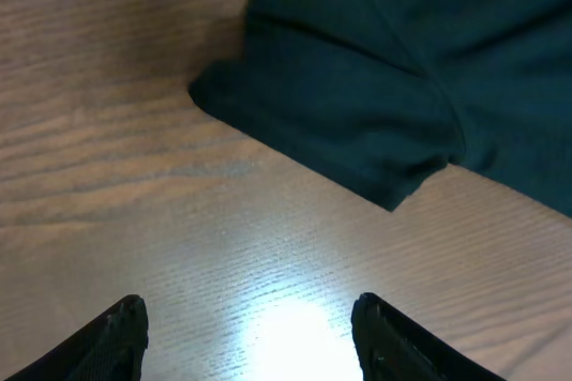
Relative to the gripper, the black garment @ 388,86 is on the right.
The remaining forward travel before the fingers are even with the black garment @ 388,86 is 6.5 inches.
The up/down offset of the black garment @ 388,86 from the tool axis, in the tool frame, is 1.3 inches up.
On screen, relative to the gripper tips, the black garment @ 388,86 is higher.
